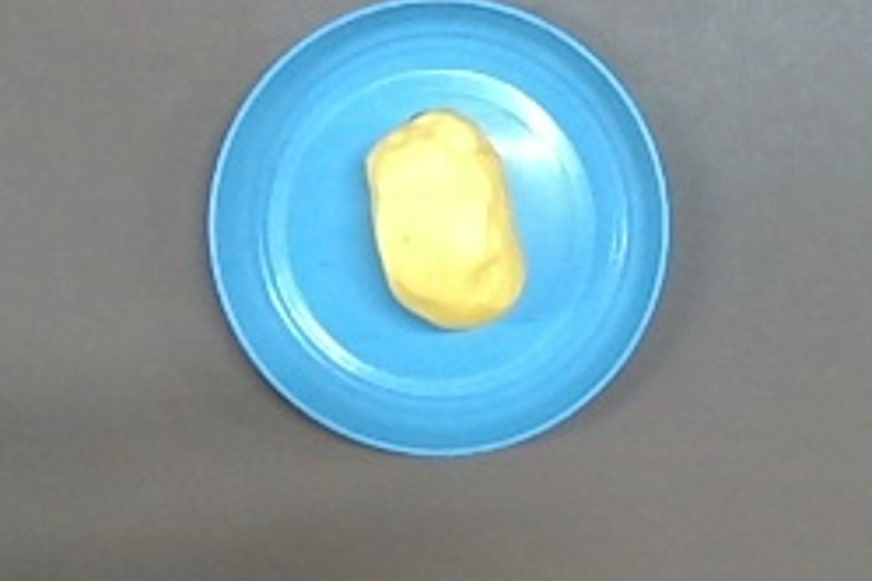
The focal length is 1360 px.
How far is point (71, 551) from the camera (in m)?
0.610
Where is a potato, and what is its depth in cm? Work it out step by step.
Location: (439, 218)
Edges: (420, 117), (469, 332)
Span in the image = sqrt((469 - 420)^2 + (332 - 117)^2) = 221 px
Physical span ≈ 9.2 cm
Depth = focal length * physical span / span in the image = 1360 * 9.2 / 221 = 56.6 cm
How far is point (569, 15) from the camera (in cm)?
60.1
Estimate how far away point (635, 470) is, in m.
0.612
